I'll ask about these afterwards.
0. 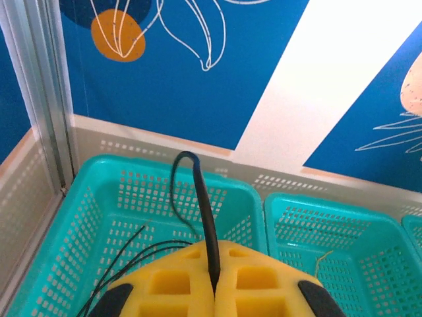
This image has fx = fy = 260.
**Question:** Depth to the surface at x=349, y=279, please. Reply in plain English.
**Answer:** The surface at x=349, y=279 lies at roughly 0.46 m from the camera.

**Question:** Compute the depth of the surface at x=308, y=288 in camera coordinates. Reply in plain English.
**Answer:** From where the picture was taken, the surface at x=308, y=288 is about 0.06 m away.

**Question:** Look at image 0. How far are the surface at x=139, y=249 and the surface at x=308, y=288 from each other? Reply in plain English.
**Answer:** Straight-line distance, the surface at x=139, y=249 to the surface at x=308, y=288: 0.38 m.

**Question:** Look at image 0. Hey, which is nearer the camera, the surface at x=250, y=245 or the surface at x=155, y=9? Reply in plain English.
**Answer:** Comparing the surface at x=250, y=245 with the surface at x=155, y=9, the nearer to the camera is the surface at x=155, y=9.

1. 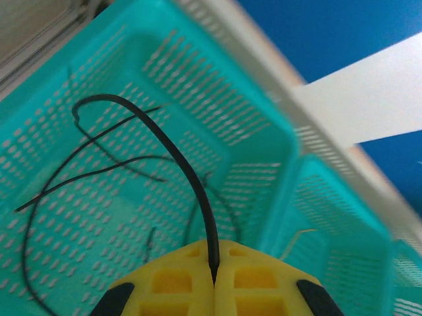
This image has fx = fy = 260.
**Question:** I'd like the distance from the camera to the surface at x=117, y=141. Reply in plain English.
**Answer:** The range from the camera to the surface at x=117, y=141 is 0.31 m.

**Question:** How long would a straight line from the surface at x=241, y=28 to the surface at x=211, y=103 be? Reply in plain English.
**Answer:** The direct distance between the surface at x=241, y=28 and the surface at x=211, y=103 works out to 0.10 m.

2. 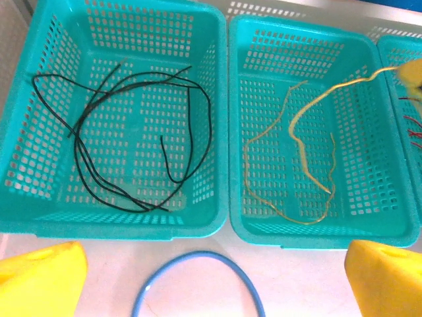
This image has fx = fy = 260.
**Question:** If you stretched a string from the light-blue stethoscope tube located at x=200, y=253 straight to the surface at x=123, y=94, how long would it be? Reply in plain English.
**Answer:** The real-world distance between the light-blue stethoscope tube located at x=200, y=253 and the surface at x=123, y=94 is approximately 0.29 m.

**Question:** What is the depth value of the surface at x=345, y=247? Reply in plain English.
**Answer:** The camera sees the surface at x=345, y=247 at a depth of 0.32 m.

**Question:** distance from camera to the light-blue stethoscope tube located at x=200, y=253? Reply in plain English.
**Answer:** The light-blue stethoscope tube located at x=200, y=253 appears at a camera distance of 0.38 m.

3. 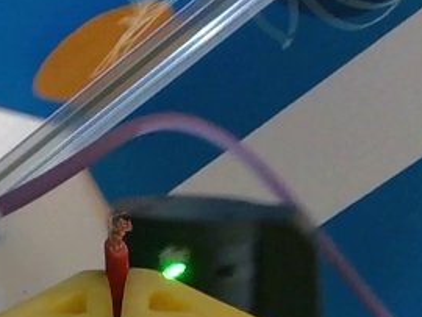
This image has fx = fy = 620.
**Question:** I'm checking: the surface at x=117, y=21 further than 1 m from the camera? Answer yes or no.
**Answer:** No.

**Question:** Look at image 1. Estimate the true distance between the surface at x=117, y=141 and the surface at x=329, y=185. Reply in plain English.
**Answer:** The actual distance between the surface at x=117, y=141 and the surface at x=329, y=185 is close to 0.30 m.

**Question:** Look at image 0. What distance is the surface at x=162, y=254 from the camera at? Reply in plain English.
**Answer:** In camera coordinates, the surface at x=162, y=254 has a depth of 0.40 m.

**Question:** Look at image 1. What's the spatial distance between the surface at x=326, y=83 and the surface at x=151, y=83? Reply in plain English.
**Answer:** The surface at x=326, y=83 and the surface at x=151, y=83 sit about 0.22 m from each other.

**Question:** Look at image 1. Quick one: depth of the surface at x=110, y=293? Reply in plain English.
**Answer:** The range from the camera to the surface at x=110, y=293 is 0.06 m.

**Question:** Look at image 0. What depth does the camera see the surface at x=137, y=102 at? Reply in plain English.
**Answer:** In camera coordinates, the surface at x=137, y=102 has a depth of 0.36 m.

